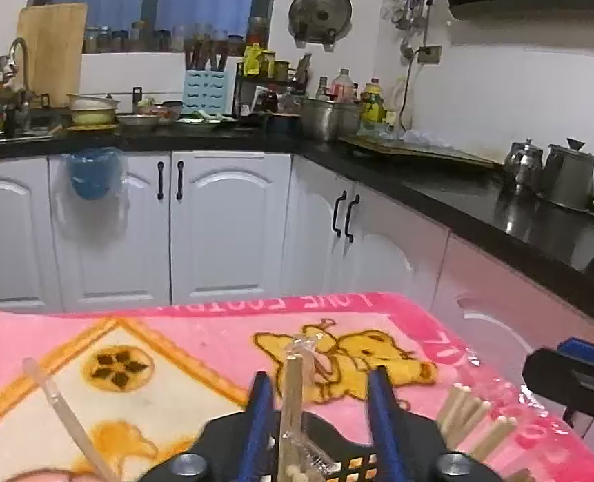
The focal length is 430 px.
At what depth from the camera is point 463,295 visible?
2.288 ft

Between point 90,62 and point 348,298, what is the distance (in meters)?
1.598

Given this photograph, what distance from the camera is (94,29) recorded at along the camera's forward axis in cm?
160.1

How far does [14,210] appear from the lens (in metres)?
1.186

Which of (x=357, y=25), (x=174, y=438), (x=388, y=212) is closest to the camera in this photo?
(x=174, y=438)

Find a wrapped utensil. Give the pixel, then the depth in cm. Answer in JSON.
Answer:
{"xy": [67, 419], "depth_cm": 16.7}

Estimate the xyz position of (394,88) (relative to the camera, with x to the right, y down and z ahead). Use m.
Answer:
(0.429, -0.696, 1.805)

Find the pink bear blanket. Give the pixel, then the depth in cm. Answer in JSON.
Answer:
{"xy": [150, 371], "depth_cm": 47.2}

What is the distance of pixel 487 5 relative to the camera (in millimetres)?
1169

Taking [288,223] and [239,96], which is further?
[239,96]

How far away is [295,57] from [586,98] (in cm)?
131.5

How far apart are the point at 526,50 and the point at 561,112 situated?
0.867 feet

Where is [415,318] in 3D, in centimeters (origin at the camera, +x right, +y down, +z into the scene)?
(19.5, 12.5, 67.3)

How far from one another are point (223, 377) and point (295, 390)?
0.978 ft

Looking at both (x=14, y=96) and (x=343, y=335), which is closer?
(x=343, y=335)

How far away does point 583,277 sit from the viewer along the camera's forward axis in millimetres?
443

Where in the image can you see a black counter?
(543, 212)

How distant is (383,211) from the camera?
0.949 m

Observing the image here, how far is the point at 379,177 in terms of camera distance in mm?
927

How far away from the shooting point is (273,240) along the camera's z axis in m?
1.540
